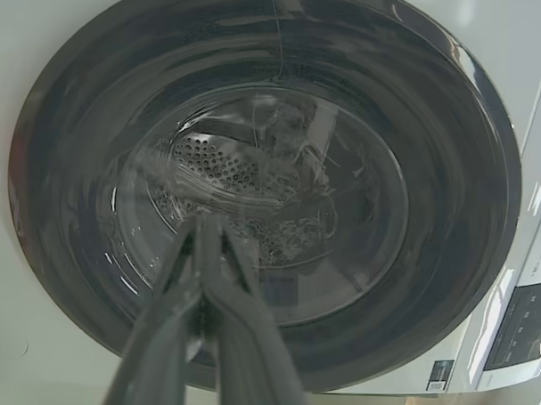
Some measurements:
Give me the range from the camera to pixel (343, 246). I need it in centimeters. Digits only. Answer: 51.2
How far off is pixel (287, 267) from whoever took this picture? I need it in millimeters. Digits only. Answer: 545
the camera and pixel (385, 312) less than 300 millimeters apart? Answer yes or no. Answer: No.
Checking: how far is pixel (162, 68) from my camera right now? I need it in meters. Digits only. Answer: 0.379
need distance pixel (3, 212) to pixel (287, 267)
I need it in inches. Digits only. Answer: 13.5
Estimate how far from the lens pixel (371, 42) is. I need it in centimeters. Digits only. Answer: 36.4
